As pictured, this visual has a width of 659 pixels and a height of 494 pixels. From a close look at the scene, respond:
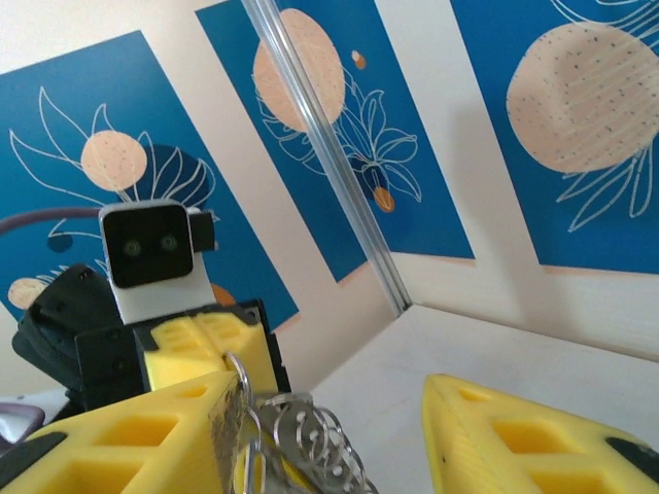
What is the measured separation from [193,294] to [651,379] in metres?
0.584

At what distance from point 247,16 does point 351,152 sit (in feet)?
1.101

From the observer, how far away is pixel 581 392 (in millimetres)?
539

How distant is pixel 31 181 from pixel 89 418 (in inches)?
28.53

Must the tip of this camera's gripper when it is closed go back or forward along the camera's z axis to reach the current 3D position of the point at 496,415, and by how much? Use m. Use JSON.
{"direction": "back", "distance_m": 0.023}

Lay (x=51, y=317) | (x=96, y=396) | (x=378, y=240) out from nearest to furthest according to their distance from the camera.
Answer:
1. (x=96, y=396)
2. (x=51, y=317)
3. (x=378, y=240)

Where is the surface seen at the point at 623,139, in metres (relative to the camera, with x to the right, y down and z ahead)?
(0.324, -0.118, 0.438)

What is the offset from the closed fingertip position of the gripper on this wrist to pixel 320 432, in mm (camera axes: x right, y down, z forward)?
(-4, 39, 64)

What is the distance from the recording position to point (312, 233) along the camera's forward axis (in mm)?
885

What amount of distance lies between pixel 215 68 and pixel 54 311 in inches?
25.47

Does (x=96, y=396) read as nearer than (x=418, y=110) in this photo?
Yes

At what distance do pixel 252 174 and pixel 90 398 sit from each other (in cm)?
66.5

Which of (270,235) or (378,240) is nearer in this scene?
(270,235)

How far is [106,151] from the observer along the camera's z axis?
2.254ft

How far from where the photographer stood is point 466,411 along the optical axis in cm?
7.2

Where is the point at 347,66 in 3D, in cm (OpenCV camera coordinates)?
(3.6, -32.5, 72.6)

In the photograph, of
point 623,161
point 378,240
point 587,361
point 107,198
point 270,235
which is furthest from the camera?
point 378,240

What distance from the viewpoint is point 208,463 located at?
0.235ft

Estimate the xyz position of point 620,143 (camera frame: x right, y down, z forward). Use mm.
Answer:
(325, -115, 444)

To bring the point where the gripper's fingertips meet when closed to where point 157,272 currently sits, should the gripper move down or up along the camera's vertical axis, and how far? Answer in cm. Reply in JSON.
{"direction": "up", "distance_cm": 2.0}

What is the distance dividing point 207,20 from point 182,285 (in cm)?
71.4

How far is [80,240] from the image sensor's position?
66.9cm

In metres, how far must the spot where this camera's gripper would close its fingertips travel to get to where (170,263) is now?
0.148

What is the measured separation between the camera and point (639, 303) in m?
0.522

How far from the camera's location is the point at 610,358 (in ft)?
1.854

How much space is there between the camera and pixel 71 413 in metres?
0.292

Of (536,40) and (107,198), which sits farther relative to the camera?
(107,198)
